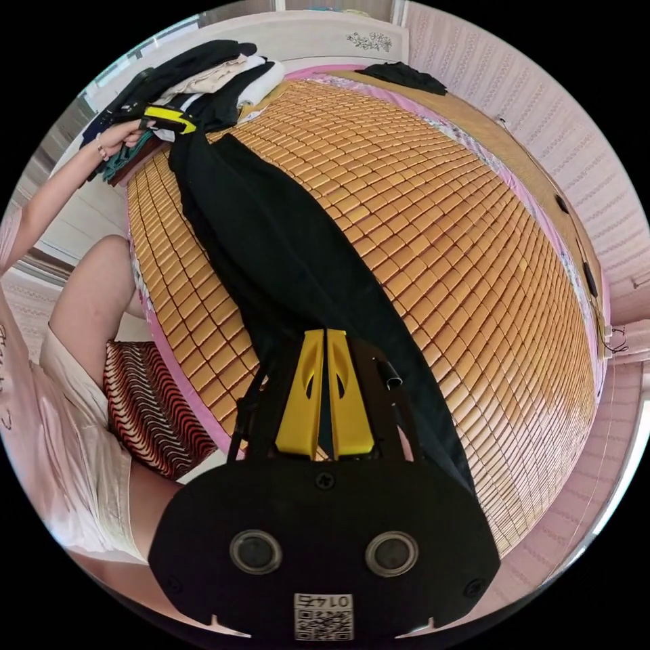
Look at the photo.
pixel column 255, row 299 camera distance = 22.4 centimeters
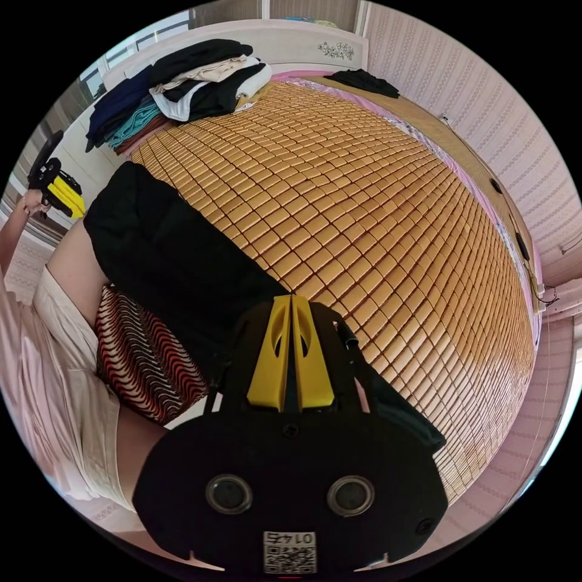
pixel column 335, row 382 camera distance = 6.3 centimeters
